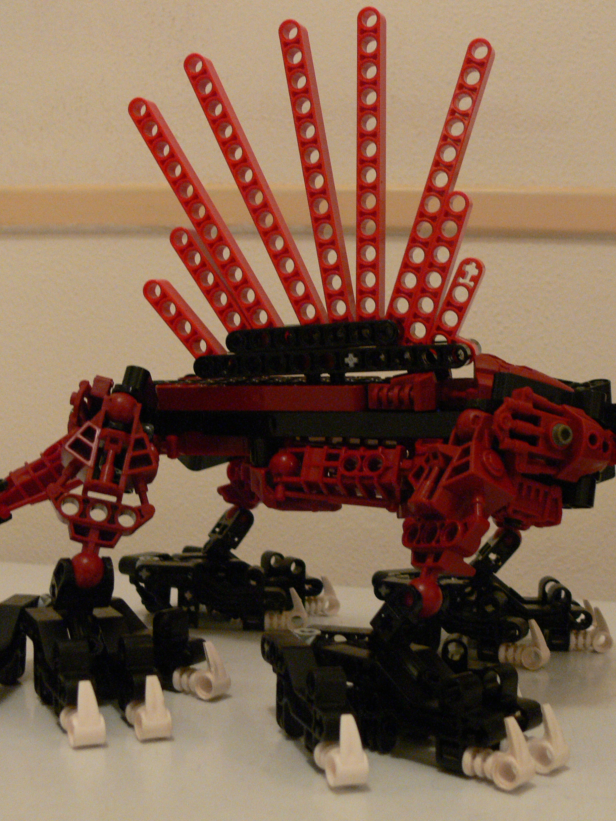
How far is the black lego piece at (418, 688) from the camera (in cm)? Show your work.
Opposite edges: (276, 704), (540, 704)
Physical span ≈ 6.8 cm
Apparent span = 540 - 276 = 264 px
Focal length ≈ 1110 px
Distance from the camera = focal length * physical span / apparent span = 1110 * 6.8 / 264 = 28.6 cm
